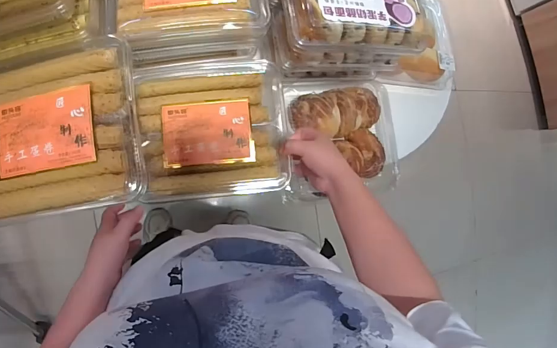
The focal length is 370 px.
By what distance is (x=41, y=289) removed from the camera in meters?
1.09

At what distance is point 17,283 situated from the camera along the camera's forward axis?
109.5 centimetres

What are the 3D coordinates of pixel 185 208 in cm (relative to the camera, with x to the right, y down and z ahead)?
(-32.8, 12.1, 127.6)

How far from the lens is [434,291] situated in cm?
40.4

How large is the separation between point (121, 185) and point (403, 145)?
0.61 meters

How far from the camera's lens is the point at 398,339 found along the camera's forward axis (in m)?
0.23

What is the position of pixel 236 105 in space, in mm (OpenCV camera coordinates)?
(-59, -99, 526)

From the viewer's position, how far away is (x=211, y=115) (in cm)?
51.7

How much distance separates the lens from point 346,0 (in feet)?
1.45

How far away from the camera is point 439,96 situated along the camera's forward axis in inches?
31.14

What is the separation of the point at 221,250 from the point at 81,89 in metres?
0.23

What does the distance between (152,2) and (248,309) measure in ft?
1.38

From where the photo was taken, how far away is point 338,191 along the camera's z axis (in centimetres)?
48.4

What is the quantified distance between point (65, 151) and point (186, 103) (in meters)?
0.20

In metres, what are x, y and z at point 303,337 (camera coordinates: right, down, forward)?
(0.018, 0.104, 0.218)

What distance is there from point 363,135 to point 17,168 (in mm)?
578

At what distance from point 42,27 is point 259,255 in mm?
373

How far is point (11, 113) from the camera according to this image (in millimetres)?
339
